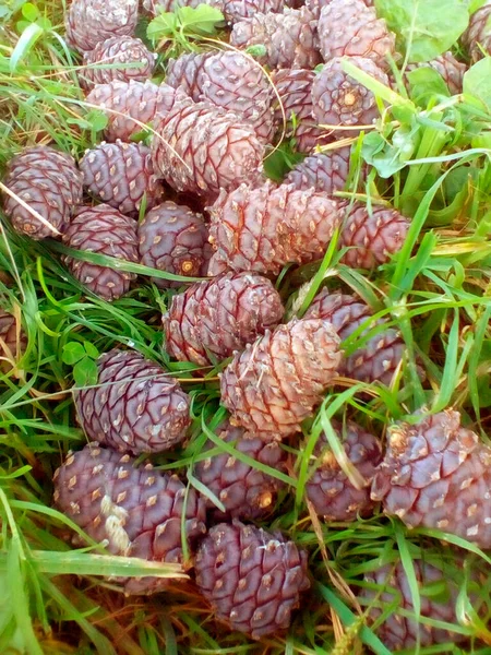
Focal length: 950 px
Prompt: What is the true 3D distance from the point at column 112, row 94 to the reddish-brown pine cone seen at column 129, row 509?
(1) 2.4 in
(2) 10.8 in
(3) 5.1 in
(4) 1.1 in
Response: 2

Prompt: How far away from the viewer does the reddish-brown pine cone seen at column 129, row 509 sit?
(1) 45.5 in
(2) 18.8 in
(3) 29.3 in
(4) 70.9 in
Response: 2

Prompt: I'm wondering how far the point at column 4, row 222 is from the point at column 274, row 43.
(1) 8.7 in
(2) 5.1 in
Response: 1

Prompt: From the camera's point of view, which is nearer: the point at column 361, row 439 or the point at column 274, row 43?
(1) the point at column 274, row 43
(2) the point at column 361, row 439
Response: 2

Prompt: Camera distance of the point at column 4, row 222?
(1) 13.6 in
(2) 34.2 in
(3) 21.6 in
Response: 3

